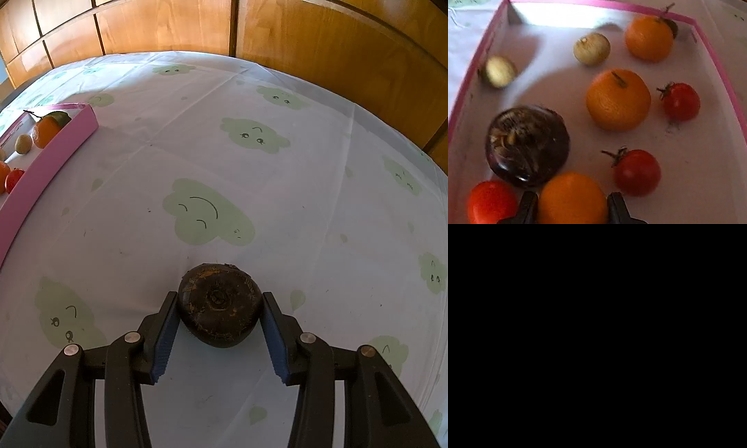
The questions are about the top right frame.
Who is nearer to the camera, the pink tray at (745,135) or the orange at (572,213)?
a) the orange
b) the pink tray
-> a
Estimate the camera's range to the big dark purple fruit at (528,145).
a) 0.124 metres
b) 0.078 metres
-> a
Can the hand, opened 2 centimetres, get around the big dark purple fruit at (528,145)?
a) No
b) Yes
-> a
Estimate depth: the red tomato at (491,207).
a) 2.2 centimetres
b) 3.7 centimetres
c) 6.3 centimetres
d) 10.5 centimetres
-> d
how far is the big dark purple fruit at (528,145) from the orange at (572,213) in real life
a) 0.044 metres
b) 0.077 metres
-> a
